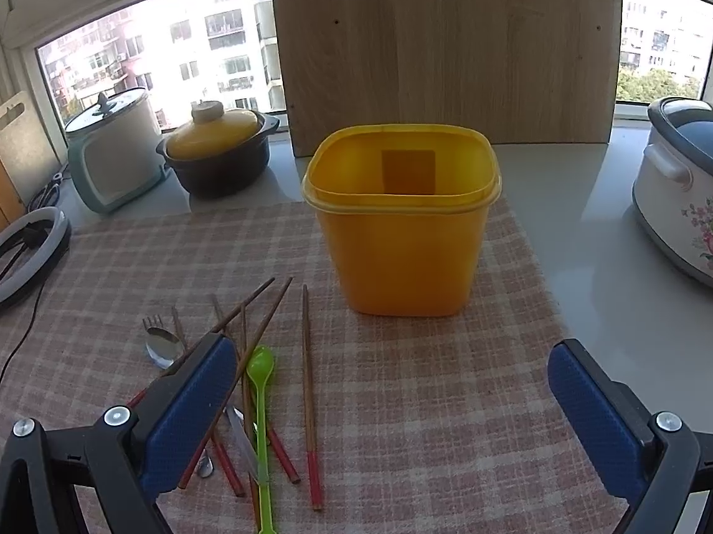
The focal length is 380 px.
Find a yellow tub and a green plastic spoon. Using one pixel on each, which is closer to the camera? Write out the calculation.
Yellow tub: pixel (401, 199), depth ≈ 24.7 cm
Green plastic spoon: pixel (263, 362), depth ≈ 29.6 cm
Depths: 24.7 < 29.6
Closer to the camera: yellow tub
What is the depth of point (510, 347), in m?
0.310
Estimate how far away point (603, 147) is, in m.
0.591
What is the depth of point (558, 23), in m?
0.490
